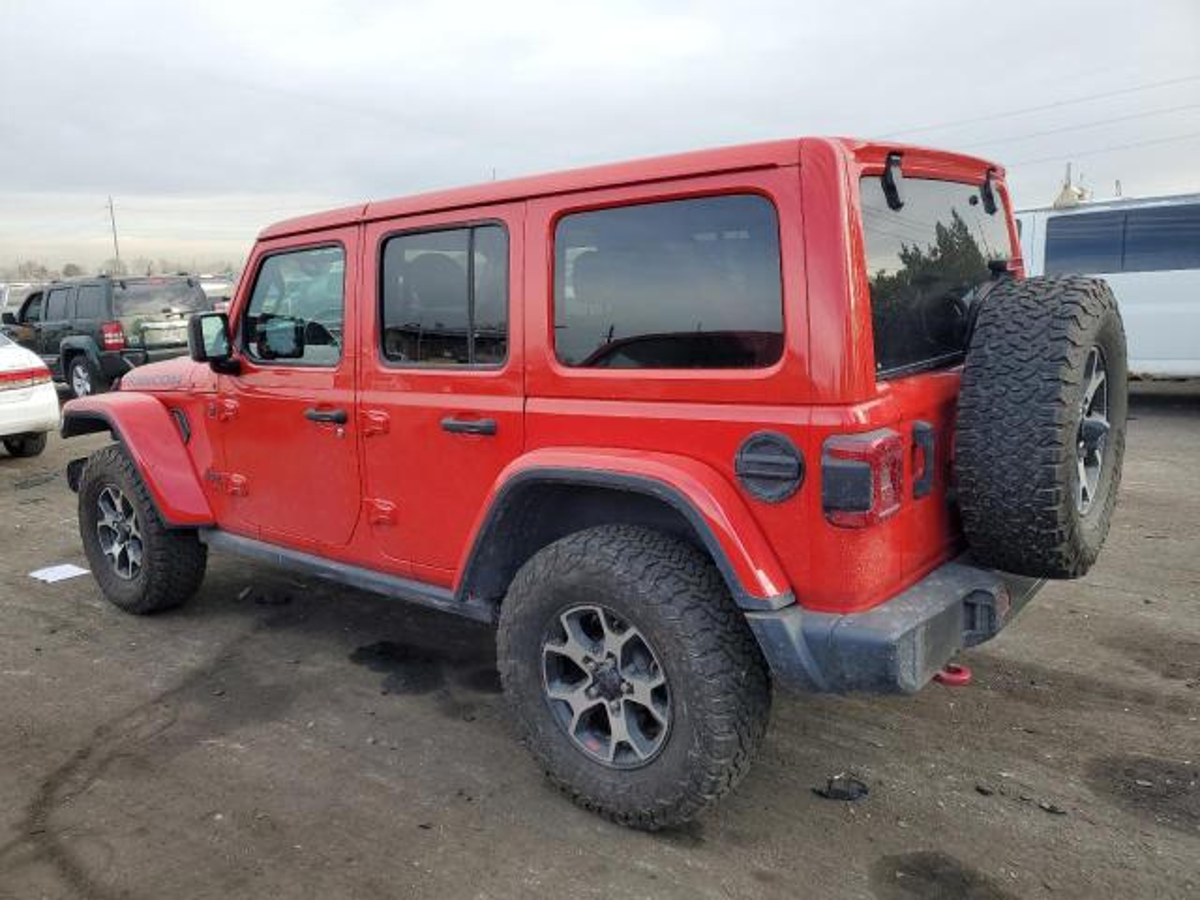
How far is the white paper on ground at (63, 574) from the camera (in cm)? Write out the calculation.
Edge pixels: (34, 579), (83, 567)
Physical size ≈ 29.7 cm
Size in pixels = √((83 − 34)² + (579 − 567)²) = 50 px
Focal length ≈ 930 px
Distance from the camera = focal length × physical size / size in pixels = 930 × 29.7 / 50 = 552.4 cm
